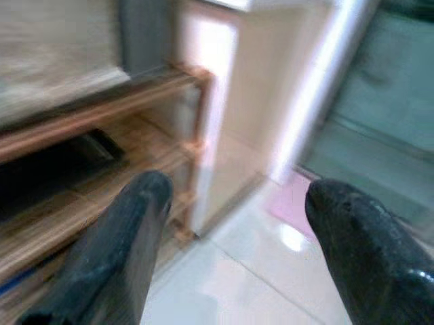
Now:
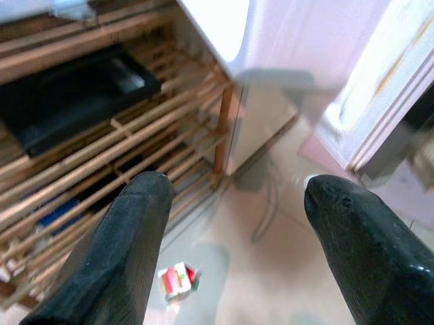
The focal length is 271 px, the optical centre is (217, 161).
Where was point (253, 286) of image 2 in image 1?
out of view
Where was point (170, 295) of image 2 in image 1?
out of view
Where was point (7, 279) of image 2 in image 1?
out of view
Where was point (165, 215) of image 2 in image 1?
on the gripper
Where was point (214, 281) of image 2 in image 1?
out of view
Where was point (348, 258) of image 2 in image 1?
on the gripper
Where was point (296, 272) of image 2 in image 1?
out of view
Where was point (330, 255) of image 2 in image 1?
on the gripper
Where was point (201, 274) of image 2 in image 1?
out of view
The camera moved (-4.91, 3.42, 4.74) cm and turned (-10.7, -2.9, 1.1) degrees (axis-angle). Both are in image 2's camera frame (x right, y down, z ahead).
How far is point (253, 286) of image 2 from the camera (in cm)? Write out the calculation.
Same point in image 1: out of view, so can't triangulate
Depth ≈ 76.0 cm
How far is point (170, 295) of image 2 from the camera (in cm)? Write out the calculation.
Same point in image 1: out of view, so can't triangulate
Depth ≈ 67.2 cm
